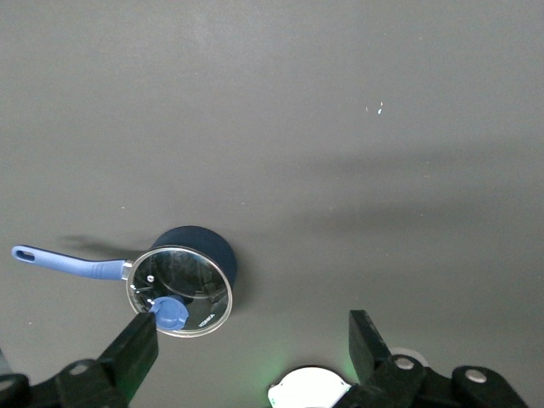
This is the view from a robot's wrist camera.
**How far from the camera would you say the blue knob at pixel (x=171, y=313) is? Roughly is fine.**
52 cm.

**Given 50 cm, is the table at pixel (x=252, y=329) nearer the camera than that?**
No.

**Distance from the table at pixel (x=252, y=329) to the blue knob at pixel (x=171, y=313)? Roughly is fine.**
19 cm.

